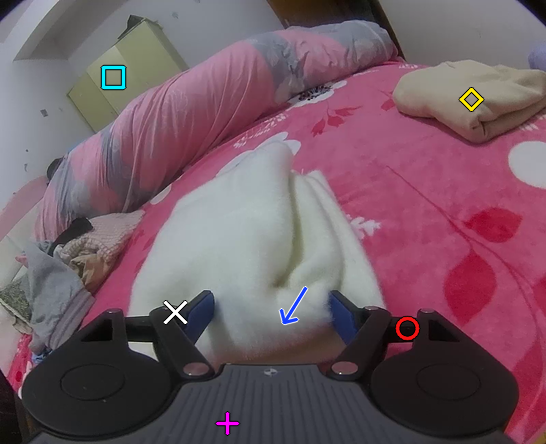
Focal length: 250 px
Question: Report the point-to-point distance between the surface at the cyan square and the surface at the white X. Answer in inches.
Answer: 97.9 inches

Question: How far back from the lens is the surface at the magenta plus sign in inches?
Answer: 1.6 inches

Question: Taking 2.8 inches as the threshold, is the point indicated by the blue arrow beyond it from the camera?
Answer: yes

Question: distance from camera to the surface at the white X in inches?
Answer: 3.8 inches

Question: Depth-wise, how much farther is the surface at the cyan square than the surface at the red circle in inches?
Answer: 60.9 inches

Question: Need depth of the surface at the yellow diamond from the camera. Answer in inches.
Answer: 8.1 inches

